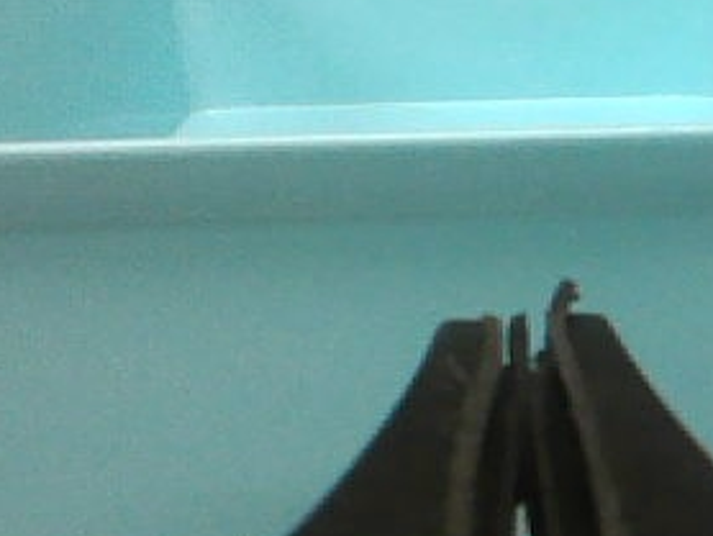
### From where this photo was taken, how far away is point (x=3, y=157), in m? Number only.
0.198

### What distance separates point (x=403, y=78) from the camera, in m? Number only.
0.505

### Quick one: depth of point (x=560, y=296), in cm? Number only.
19.5

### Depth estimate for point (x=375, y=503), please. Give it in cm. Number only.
8.6

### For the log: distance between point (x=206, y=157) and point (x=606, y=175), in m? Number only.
0.061

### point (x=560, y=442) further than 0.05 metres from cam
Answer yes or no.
yes

